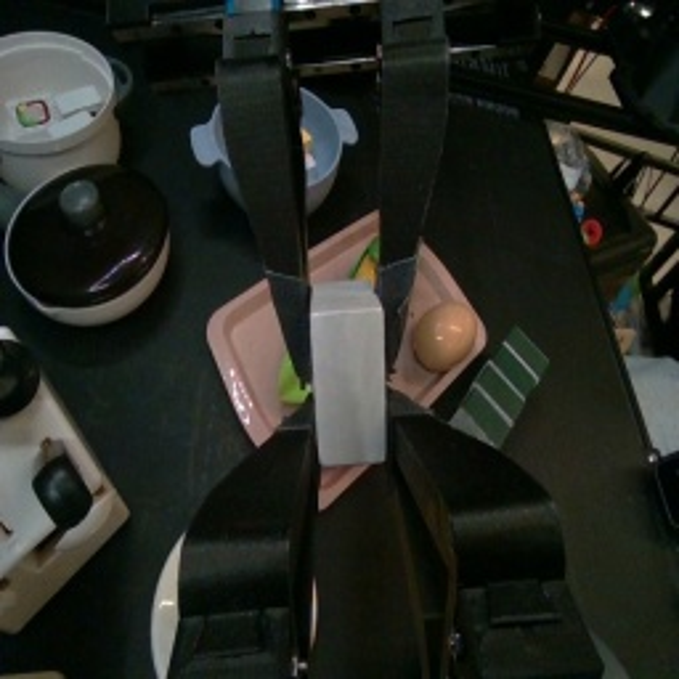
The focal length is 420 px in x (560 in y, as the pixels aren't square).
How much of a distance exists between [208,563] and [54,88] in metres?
0.47

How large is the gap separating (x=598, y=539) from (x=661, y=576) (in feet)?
0.18

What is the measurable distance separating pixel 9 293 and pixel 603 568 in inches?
20.41

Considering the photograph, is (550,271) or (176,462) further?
(550,271)

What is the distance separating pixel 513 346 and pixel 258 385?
22.5cm

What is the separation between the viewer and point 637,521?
0.36 meters

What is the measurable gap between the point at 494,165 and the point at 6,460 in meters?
0.52

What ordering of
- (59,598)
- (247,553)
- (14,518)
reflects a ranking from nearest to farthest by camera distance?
(247,553) → (14,518) → (59,598)

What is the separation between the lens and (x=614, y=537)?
35.1 cm

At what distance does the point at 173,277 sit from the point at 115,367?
79 millimetres

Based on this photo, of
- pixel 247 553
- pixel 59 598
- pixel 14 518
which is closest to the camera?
pixel 247 553

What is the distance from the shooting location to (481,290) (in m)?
0.43

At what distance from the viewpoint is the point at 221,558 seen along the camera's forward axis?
7.0 cm

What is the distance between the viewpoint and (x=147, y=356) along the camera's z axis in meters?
0.34

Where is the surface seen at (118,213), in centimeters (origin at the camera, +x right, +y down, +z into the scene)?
(-18.0, -7.8, 33.3)

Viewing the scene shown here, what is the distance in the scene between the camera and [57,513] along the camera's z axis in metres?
0.15

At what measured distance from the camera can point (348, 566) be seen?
0.990ft

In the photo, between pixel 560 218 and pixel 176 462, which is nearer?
pixel 176 462

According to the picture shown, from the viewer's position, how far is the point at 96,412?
0.31 meters

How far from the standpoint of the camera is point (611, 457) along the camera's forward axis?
0.38m

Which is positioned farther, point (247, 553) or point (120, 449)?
point (120, 449)

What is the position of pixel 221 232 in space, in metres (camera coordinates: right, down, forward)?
(-0.116, -0.081, 0.404)

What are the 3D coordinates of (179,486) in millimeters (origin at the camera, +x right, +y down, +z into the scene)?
(-119, 80, 305)
